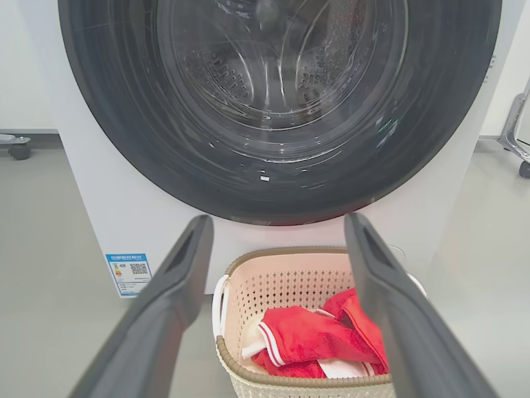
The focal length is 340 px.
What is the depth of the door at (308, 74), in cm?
36.1
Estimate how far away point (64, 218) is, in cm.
77.3
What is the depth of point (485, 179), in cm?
100.8
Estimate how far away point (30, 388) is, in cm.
45.5
